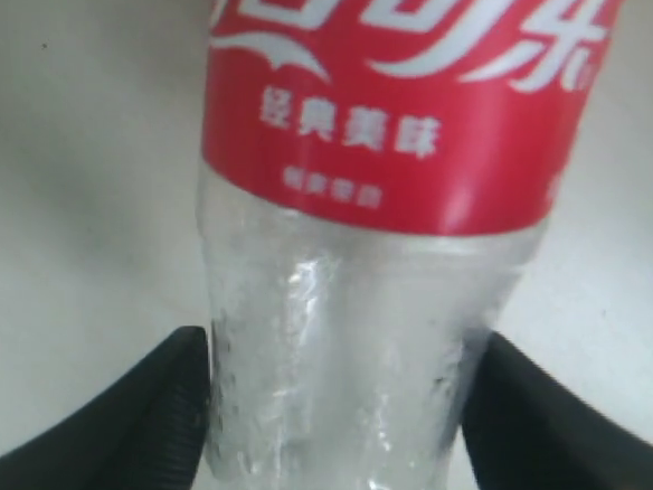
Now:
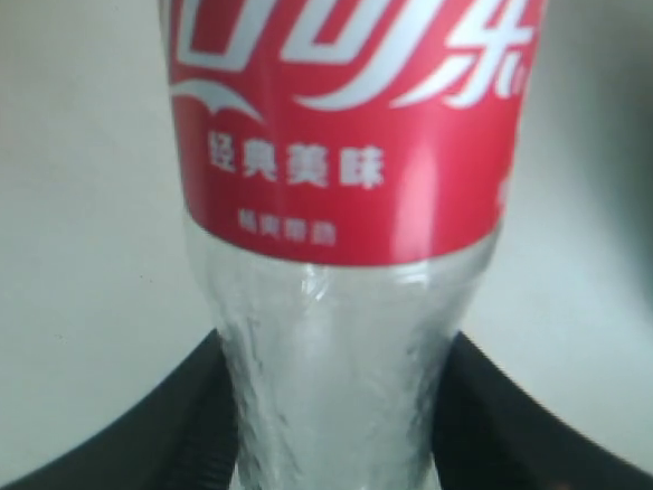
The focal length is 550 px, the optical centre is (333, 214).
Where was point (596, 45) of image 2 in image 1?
out of view
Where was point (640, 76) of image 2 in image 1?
out of view
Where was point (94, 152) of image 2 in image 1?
out of view
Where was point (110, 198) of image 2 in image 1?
[17, 342]
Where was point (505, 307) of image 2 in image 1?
out of view
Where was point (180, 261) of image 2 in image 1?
hidden
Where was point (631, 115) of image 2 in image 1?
out of view
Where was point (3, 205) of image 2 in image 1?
out of view
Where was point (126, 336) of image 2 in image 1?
out of view
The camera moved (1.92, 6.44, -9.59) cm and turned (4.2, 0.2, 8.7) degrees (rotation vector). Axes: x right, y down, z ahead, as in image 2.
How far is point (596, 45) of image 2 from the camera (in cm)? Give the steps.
Match in image 1: out of view, so can't triangulate
Depth by eye ~ 24.7 cm
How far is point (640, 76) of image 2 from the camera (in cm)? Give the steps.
Match in image 1: out of view, so can't triangulate
Depth by eye ~ 25.4 cm
